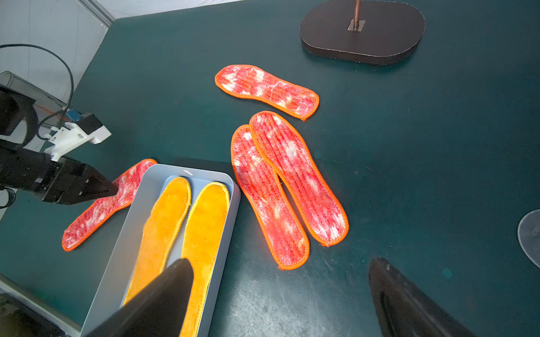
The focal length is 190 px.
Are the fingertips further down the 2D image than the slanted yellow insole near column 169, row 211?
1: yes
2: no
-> 1
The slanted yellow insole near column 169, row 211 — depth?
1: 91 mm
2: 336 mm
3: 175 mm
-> 2
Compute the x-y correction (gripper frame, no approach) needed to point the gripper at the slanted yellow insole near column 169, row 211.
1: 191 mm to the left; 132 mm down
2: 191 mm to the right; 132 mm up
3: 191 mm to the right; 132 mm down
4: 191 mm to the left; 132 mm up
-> 1
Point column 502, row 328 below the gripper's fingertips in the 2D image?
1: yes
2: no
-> 1
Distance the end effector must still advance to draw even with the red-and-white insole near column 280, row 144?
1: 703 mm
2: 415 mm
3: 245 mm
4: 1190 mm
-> 3
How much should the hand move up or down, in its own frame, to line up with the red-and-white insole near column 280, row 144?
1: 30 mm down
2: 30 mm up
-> 1
